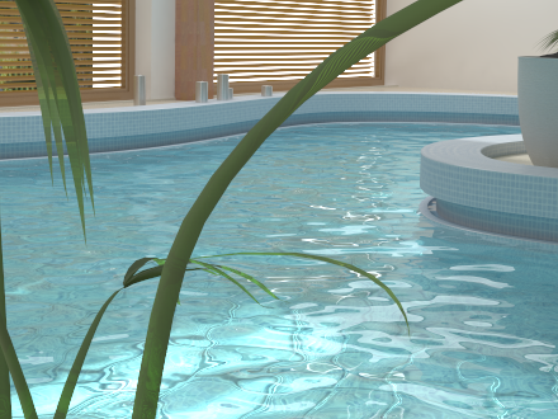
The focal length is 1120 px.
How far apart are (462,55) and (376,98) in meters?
3.22

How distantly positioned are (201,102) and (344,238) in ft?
16.6

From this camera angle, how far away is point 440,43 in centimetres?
1566

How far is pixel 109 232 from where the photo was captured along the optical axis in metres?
5.64

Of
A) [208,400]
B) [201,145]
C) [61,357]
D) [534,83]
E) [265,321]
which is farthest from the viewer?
[201,145]

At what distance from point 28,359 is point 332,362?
93cm

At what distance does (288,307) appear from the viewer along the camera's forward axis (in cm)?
418

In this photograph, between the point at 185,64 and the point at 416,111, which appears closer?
the point at 185,64

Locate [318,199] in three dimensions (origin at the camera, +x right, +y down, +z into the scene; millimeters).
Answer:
(244, -59, 6839)

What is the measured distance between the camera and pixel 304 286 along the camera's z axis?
4531 mm

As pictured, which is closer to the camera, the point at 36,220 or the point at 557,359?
the point at 557,359

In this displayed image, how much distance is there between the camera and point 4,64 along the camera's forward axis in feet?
35.2

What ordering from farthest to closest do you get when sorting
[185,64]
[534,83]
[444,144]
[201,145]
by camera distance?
1. [185,64]
2. [201,145]
3. [444,144]
4. [534,83]

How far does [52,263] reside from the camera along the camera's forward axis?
16.1ft

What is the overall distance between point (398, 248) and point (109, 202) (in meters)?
2.02

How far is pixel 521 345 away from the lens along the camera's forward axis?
371cm

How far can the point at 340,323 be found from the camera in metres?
3.97

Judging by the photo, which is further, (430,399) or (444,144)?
(444,144)

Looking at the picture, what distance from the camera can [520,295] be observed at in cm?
442

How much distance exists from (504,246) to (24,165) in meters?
4.14

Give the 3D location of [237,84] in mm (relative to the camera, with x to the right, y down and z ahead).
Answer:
(-489, -1490, 13369)

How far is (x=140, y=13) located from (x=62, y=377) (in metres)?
8.81

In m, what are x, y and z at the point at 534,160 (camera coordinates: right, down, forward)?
(1.41, -0.27, 6.14)
